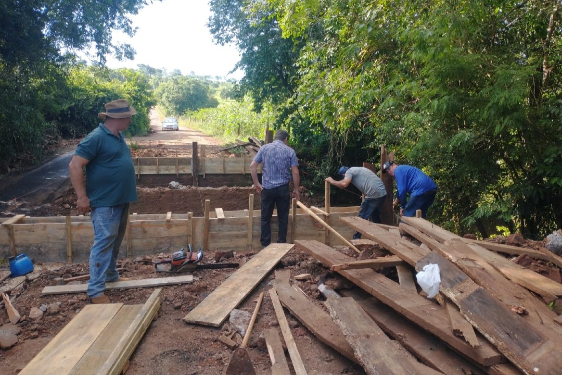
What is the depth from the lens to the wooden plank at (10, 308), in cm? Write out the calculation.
Opposite edges: (2, 292), (17, 323)
Physical size across the line of sight ≈ 30.0 cm
Size in the image = √((17 - 2)² + (323 - 292)²) = 34 px
Focal length ≈ 410 px
Depth = focal length × physical size / size in the image = 410 × 30.0 / 34 = 361.8 cm
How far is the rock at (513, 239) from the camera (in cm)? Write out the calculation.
Opposite edges: (505, 239), (524, 240)
Physical size across the line of sight ≈ 21.1 cm
Size in the image = √((524 - 505)² + (240 - 239)²) = 19 px
Depth = focal length × physical size / size in the image = 410 × 21.1 / 19 = 455.3 cm
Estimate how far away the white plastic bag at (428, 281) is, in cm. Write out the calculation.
Opposite edges: (430, 263), (430, 298)
Physical size across the line of sight ≈ 27.3 cm
Size in the image = 298 - 263 = 35 px
Depth = focal length × physical size / size in the image = 410 × 27.3 / 35 = 319.8 cm
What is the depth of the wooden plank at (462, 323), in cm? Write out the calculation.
Opposite edges: (445, 303), (479, 345)
Physical size across the line of sight ≈ 34.1 cm
Size in the image = √((479 - 445)² + (345 - 303)²) = 54 px
Depth = focal length × physical size / size in the image = 410 × 34.1 / 54 = 258.9 cm
